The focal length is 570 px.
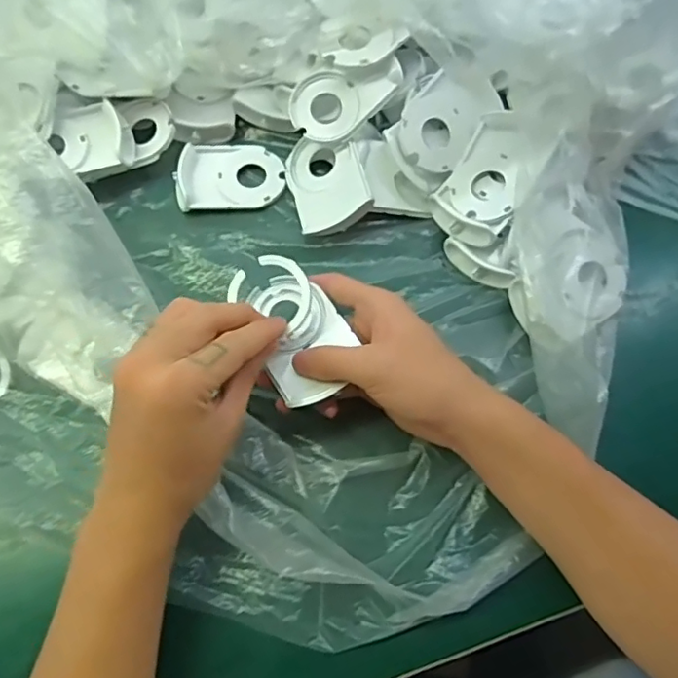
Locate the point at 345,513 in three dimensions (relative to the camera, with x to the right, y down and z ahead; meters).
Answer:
(0.004, 0.107, 0.351)

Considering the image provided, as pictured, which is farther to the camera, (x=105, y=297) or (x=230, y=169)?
(x=230, y=169)

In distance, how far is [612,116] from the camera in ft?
1.356

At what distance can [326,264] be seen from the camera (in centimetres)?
42.8

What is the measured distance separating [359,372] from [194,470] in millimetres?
102

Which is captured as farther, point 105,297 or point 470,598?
point 105,297

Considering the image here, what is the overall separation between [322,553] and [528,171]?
27.8 centimetres

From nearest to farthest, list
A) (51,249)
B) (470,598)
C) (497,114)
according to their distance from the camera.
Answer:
(470,598), (51,249), (497,114)

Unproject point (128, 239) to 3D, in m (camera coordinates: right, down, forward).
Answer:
(-0.161, -0.076, 0.438)

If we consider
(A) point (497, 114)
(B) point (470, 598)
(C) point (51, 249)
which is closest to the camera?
(B) point (470, 598)

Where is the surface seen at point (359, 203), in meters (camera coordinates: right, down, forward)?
(0.015, -0.097, 0.408)

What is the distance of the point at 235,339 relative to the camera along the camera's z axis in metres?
0.301

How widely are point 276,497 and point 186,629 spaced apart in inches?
3.49

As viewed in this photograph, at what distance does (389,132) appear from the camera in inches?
16.38

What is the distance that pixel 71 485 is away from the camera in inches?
14.15

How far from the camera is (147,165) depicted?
44.2 centimetres

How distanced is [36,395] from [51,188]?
0.137 metres

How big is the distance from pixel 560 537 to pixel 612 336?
152mm

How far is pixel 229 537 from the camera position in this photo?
322 mm

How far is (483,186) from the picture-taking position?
41.4 cm

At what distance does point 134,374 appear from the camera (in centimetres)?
27.7

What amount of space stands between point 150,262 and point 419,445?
0.784ft

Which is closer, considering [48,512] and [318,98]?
[48,512]
